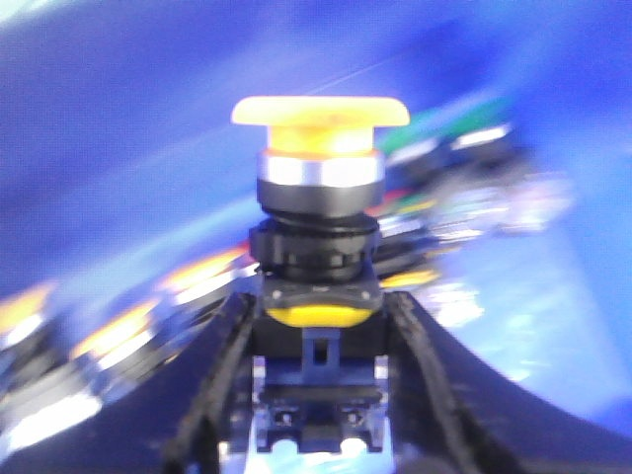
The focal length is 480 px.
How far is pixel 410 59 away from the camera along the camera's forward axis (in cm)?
29.3

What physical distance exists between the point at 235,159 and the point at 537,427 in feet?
0.836

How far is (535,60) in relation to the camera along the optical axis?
9.52 inches

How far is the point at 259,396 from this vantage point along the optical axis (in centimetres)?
10.2

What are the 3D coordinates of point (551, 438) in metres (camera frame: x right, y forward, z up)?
(0.027, 0.056, -0.026)

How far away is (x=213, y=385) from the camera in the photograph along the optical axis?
0.239 ft

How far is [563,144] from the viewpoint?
0.251 m

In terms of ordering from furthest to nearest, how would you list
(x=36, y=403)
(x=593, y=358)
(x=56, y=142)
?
(x=593, y=358), (x=36, y=403), (x=56, y=142)

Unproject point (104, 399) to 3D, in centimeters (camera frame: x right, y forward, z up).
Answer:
(-10.9, 25.1, -9.5)

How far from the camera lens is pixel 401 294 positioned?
11.1cm

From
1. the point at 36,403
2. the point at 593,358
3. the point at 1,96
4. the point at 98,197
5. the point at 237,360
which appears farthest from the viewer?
the point at 593,358

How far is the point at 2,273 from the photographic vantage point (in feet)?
0.868

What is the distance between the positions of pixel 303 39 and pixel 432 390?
19.7cm

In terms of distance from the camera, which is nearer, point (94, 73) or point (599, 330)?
point (94, 73)

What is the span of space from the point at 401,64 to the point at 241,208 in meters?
0.130

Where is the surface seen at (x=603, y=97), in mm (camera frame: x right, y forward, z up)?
(129, 219, 53)

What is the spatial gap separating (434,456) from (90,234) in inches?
9.88

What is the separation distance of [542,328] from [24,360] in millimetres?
298

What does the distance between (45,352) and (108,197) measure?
88 mm

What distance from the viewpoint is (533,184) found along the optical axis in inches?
10.97

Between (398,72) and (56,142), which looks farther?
(398,72)

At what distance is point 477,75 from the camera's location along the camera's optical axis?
0.914ft

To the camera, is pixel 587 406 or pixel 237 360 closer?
pixel 237 360
